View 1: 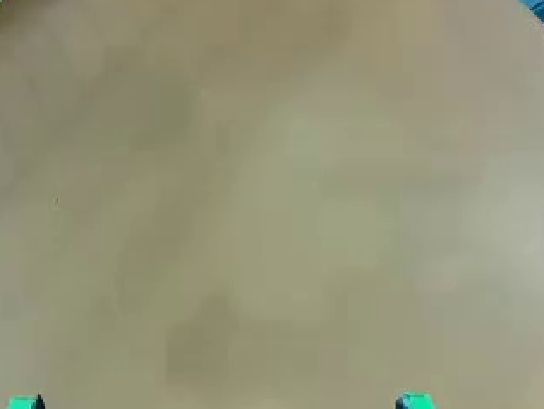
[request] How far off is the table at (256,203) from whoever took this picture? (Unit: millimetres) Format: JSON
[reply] {"answer_mm": 317}
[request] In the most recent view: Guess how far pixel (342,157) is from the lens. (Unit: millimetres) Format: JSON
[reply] {"answer_mm": 333}
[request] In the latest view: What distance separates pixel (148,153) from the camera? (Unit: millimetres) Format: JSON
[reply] {"answer_mm": 309}
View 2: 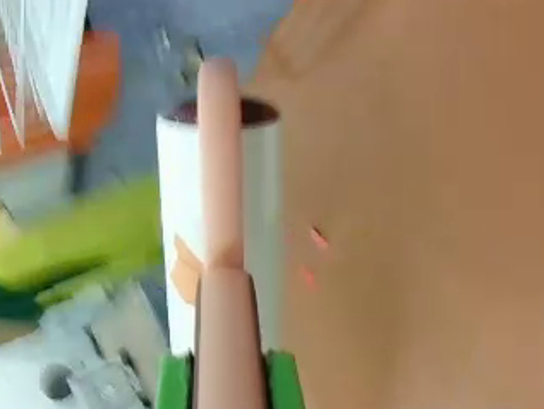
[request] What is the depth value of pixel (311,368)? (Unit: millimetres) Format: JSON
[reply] {"answer_mm": 764}
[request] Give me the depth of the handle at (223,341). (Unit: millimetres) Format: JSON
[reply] {"answer_mm": 143}
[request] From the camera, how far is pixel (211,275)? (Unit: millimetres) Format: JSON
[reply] {"answer_mm": 168}
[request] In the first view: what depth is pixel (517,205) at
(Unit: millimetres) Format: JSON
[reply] {"answer_mm": 356}
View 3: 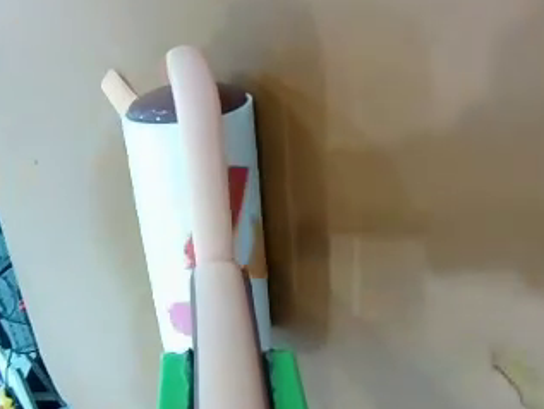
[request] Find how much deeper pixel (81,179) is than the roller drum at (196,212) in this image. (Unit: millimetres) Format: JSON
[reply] {"answer_mm": 208}
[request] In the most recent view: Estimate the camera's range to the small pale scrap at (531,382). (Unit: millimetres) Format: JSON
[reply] {"answer_mm": 155}
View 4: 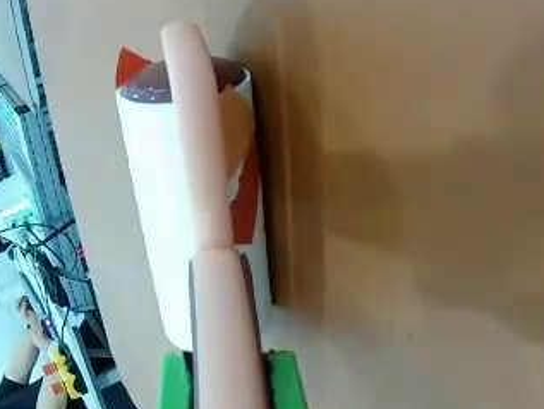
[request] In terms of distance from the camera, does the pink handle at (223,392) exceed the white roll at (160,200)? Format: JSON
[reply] {"answer": false}
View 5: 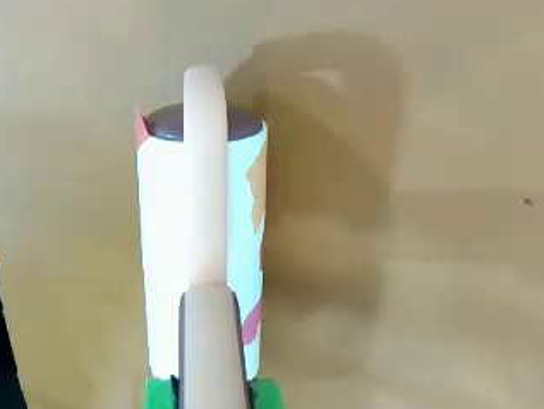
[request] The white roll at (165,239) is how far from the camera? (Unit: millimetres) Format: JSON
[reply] {"answer_mm": 179}
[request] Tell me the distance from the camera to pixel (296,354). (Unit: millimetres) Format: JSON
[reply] {"answer_mm": 262}
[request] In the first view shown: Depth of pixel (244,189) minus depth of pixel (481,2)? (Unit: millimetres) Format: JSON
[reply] {"answer_mm": -63}
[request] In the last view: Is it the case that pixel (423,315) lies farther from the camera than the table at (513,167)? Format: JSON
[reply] {"answer": true}
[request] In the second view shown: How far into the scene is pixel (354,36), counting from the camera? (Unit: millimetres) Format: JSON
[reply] {"answer_mm": 512}
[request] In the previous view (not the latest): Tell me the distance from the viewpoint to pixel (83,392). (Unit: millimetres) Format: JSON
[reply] {"answer_mm": 1727}
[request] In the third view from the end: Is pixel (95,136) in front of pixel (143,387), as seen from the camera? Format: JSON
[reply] {"answer": true}
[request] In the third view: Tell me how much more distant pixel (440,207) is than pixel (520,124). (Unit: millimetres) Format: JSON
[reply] {"answer_mm": 27}
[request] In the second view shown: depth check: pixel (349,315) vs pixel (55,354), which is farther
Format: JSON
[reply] {"answer": "pixel (55,354)"}
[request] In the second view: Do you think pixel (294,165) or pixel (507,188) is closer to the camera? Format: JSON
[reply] {"answer": "pixel (507,188)"}
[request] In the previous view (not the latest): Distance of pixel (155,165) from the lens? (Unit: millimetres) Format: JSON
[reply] {"answer_mm": 181}
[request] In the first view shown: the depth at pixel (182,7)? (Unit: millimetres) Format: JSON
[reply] {"answer_mm": 329}
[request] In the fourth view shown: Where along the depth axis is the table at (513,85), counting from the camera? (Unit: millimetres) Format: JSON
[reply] {"answer_mm": 121}
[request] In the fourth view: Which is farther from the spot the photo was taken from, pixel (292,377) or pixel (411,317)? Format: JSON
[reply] {"answer": "pixel (411,317)"}
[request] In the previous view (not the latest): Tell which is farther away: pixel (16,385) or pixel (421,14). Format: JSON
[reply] {"answer": "pixel (16,385)"}
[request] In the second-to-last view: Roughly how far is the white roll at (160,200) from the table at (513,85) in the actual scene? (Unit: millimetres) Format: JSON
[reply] {"answer_mm": 109}
